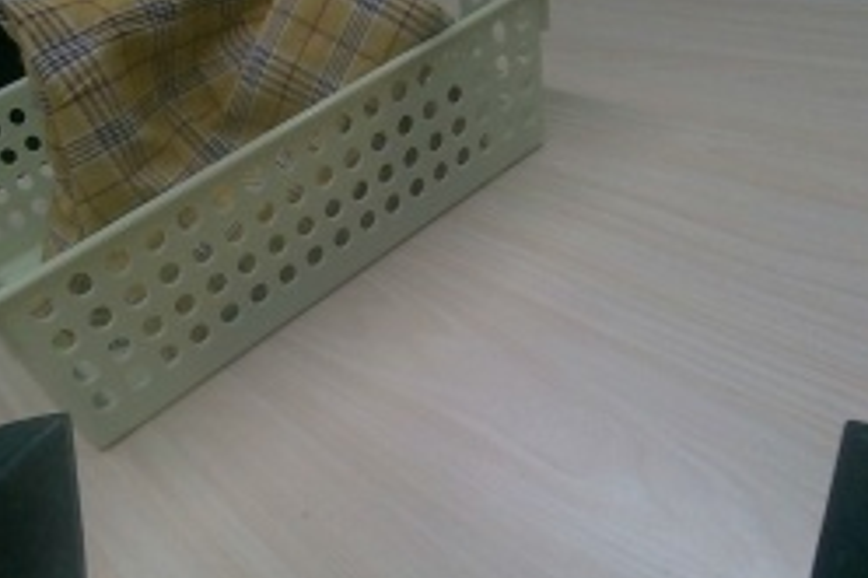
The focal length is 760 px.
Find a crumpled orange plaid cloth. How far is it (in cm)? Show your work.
Pixel: (169, 50)
Opposite edges: (47, 120), (439, 30)
Apparent size = sqrt((439 - 47)**2 + (120 - 30)**2) = 402 px
Physical size ~ 15.6 cm
Distance = focal length * physical size / apparent size = 760 * 15.6 / 402 = 29.5 cm
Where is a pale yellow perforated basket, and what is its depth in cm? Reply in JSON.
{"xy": [208, 225], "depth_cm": 28.5}
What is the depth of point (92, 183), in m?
0.28
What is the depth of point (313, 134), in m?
0.30
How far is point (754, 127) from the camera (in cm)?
36.0
